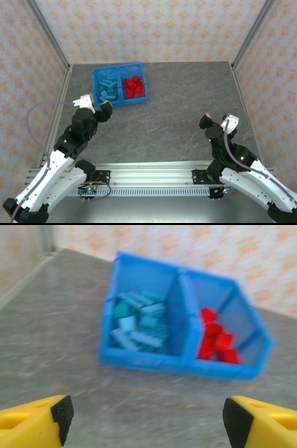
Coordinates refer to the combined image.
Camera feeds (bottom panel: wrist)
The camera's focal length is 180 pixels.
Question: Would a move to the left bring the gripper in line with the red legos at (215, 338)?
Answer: no

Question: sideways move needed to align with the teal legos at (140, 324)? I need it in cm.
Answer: left: 1.9 cm

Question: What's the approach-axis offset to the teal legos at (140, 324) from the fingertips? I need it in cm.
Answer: 29.5 cm

